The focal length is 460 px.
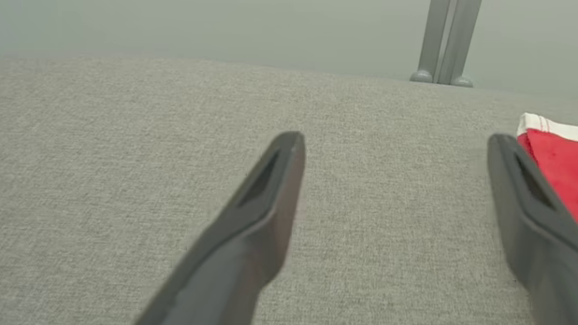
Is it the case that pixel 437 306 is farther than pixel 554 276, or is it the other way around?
pixel 437 306

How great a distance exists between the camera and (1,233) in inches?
10.59

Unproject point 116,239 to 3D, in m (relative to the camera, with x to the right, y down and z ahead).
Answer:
(-0.088, 0.039, 0.263)

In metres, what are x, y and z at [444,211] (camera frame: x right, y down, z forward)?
(0.096, 0.031, 0.275)

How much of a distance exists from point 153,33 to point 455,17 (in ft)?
1.59

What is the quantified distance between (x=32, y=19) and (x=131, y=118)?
54.2cm

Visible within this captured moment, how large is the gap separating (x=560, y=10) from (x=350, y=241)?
2.074ft

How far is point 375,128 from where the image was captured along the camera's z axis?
1.157 feet

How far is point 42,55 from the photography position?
462 millimetres

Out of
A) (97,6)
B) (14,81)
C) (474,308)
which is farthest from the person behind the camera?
(97,6)

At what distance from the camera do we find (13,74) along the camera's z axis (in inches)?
16.90

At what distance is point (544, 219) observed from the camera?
7.4cm

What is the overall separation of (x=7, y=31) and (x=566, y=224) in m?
0.90

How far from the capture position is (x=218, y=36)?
76.2cm

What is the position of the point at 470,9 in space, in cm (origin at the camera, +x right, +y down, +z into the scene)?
(28.8, -24.5, 67.5)

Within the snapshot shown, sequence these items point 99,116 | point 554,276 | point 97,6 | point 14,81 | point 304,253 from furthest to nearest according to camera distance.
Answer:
point 97,6
point 14,81
point 99,116
point 304,253
point 554,276

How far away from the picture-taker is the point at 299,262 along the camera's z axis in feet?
0.81

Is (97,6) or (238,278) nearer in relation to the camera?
(238,278)

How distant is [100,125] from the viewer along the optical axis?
351 millimetres

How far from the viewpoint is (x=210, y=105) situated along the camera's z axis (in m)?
0.38

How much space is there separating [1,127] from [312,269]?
0.25 meters

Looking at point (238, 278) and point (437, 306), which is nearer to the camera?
point (238, 278)

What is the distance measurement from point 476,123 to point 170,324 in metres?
0.35
